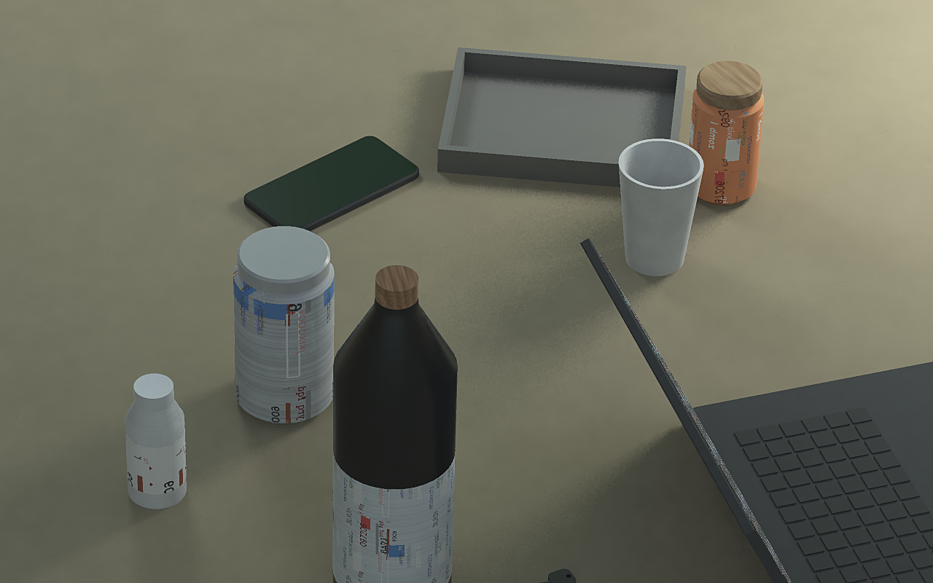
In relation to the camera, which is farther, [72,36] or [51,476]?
[72,36]

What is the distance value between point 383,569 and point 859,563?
0.375 m

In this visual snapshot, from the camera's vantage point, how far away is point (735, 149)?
3140 mm

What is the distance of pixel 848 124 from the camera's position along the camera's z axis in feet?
10.761

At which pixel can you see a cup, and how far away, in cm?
(658, 203), 304.5 cm

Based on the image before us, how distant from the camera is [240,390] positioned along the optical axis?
2938 mm

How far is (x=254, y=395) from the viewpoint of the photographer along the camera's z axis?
2.924 metres

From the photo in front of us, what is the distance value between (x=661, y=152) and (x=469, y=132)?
0.747 feet

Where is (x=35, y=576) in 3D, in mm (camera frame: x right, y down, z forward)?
(-324, 214, 2795)

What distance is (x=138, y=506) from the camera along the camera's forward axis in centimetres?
285.9

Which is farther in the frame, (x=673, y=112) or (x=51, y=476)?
(x=673, y=112)

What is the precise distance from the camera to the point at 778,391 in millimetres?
2968

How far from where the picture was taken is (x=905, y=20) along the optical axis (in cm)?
341.2

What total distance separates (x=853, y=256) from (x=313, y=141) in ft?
1.584

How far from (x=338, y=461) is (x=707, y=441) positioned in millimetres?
270

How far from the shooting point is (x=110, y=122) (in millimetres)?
3256

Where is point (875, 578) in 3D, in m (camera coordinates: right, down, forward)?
(0.307, 0.216, 2.797)
